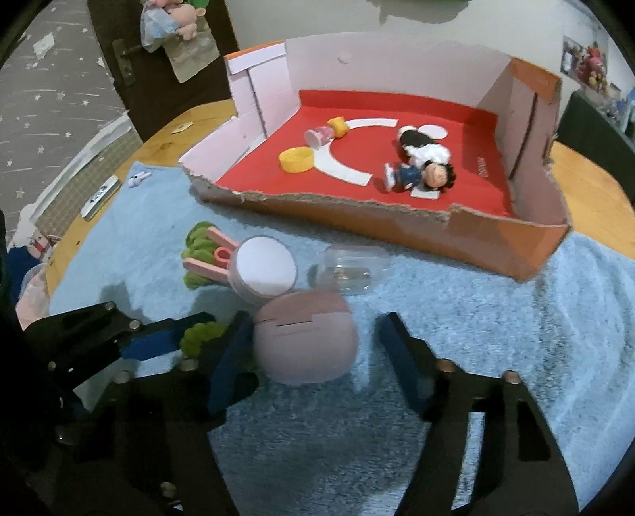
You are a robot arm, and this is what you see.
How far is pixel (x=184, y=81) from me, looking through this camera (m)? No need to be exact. 0.89 meters.
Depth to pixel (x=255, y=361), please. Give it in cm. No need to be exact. 11 centimeters.
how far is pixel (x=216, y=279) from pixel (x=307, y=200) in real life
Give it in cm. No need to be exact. 7 centimeters.
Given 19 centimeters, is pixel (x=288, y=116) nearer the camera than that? No.
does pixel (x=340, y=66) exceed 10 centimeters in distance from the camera Yes.
